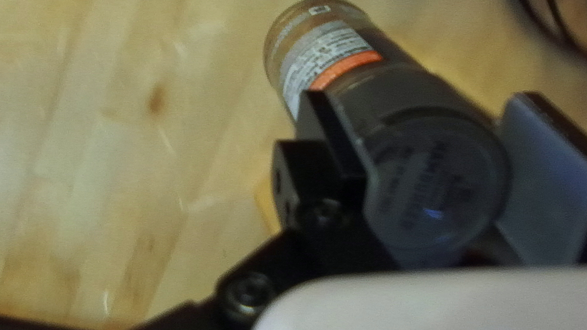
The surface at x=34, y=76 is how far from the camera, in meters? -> 0.371 m
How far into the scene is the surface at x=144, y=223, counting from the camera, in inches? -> 17.4 in
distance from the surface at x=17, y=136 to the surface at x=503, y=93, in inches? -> 13.0 in
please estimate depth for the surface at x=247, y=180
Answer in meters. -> 0.450 m
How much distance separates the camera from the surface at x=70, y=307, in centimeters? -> 45.9 cm
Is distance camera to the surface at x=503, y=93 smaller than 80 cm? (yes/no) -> yes
